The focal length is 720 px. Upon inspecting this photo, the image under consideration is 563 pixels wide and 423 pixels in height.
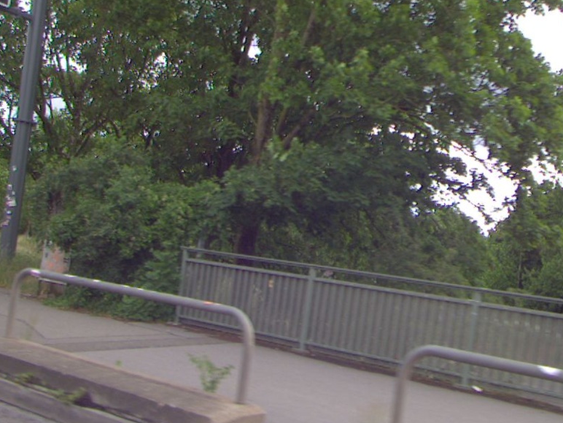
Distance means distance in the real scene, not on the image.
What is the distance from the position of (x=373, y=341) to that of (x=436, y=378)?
3.34 ft

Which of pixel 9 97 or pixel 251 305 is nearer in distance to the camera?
pixel 251 305

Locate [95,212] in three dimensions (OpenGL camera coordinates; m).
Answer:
(-2.97, -0.03, -12.07)

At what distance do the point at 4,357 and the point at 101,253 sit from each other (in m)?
5.81

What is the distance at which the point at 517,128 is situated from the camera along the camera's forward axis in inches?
569

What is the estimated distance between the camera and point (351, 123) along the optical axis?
44.7ft

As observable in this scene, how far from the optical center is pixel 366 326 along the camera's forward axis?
9.58 m

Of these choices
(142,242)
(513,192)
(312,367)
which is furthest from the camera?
(513,192)

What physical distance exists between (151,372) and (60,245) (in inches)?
214

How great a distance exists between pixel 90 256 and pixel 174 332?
2265mm

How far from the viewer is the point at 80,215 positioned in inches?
492

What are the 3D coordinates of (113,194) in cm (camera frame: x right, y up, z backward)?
(-272, 25, -1218)

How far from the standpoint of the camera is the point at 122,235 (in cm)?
1189

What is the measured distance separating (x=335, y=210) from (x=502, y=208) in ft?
11.6

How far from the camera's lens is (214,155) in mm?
23188

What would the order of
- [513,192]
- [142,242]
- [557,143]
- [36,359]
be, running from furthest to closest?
[513,192], [557,143], [142,242], [36,359]

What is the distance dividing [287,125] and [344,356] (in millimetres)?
7314

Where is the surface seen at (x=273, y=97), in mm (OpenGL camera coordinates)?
(-111, 1867, -12602)

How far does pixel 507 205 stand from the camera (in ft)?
50.4

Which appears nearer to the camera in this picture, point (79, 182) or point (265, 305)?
point (265, 305)

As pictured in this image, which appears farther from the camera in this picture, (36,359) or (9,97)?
(9,97)

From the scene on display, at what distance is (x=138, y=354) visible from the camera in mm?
8477

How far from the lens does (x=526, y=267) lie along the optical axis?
59.6 meters
